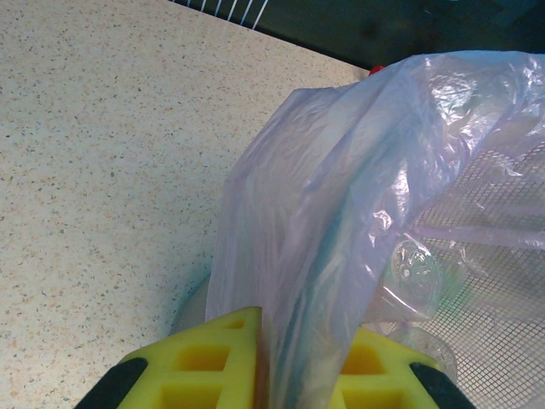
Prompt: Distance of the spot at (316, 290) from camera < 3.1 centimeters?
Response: no

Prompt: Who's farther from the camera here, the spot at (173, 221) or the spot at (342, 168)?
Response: Probably the spot at (173, 221).

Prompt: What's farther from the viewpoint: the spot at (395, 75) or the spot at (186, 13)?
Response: The spot at (186, 13) is further.

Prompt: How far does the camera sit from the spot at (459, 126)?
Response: The spot at (459, 126) sits about 8.0 centimeters away.

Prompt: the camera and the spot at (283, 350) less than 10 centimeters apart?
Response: yes

